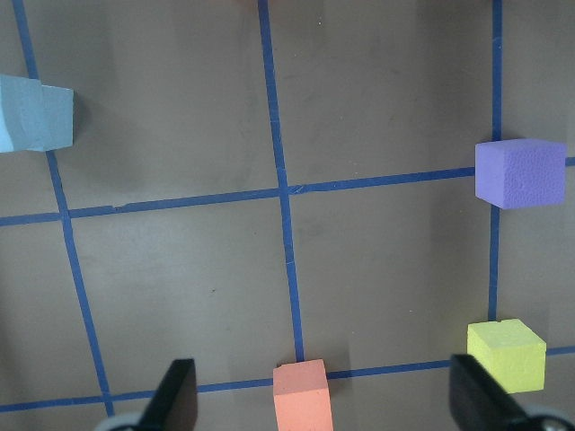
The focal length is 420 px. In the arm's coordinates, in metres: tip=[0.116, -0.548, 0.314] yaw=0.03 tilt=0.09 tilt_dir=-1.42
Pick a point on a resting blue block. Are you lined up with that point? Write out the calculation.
Resting blue block: at (37, 111)
Going straight down, the gripper lands at: (297, 217)
Offset right in the picture ≈ -0.238 m
Offset up in the picture ≈ 0.116 m
Picture right, in the arm's axes = (cos(yaw), sin(yaw)) = (cos(0.03), sin(0.03)) = (1.000, 0.030)
Picture up, in the arm's axes = (-sin(yaw), cos(yaw)) = (-0.030, 1.000)
Move = offset right × picture right + offset up × picture up = -0.238 × (1.000, 0.030) + 0.116 × (-0.030, 1.000) = (-0.241, 0.109) m
New position = tip + move = (0.116, -0.548) + (-0.241, 0.109) = (-0.125, -0.439) m
Distance to move = √((-0.241)² + 0.109²) = 0.265 m
Lined up (within 0.02 m)? 0.265 ≥ 0.02, so no
